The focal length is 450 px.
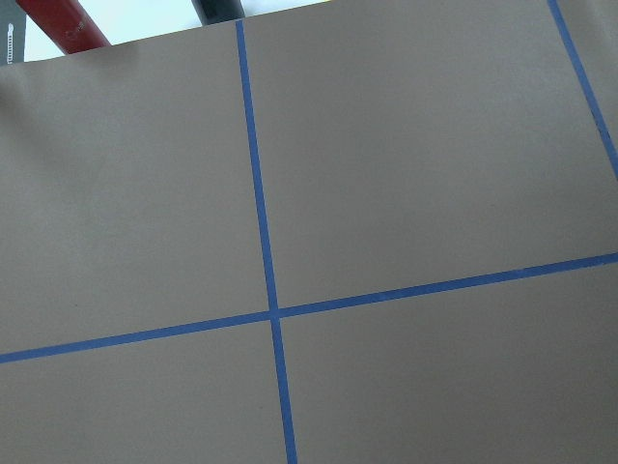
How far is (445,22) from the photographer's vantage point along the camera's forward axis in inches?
22.47

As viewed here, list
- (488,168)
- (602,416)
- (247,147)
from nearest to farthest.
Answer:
(602,416) < (488,168) < (247,147)

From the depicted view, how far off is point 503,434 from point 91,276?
474 mm

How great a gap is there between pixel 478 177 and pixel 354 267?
174 millimetres

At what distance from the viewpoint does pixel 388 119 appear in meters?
0.541

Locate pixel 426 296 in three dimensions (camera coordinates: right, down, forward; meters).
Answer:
(0.125, 0.066, 0.479)

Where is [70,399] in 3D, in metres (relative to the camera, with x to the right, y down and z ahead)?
(-0.261, 0.180, 0.488)

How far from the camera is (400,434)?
44.5 cm

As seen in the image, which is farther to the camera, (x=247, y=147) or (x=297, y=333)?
(x=247, y=147)

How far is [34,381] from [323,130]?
437 mm

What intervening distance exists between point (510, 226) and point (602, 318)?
0.417ft

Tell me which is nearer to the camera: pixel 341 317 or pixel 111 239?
pixel 341 317

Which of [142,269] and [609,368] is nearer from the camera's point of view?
[609,368]

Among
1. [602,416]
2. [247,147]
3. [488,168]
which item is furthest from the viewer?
[247,147]

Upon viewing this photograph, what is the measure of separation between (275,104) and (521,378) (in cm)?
41.4

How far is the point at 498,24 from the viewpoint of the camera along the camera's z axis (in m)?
0.562

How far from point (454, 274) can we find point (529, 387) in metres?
0.131

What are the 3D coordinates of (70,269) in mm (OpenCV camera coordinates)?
(-283, 41, 530)

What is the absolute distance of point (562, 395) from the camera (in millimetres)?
438

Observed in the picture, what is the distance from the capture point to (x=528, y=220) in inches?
19.29

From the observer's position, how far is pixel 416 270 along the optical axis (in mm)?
488

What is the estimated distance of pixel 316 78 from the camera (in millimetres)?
568

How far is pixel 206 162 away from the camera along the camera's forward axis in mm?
551
